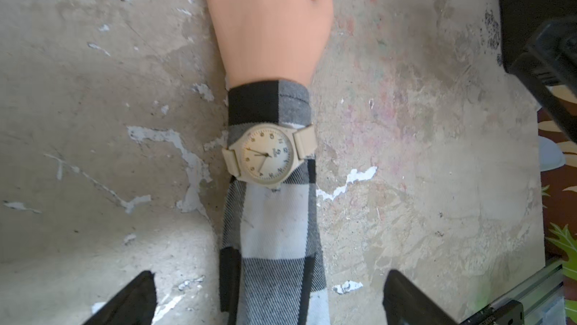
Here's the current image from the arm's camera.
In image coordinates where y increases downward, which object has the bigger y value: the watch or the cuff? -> The watch.
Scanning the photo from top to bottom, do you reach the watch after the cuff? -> Yes.
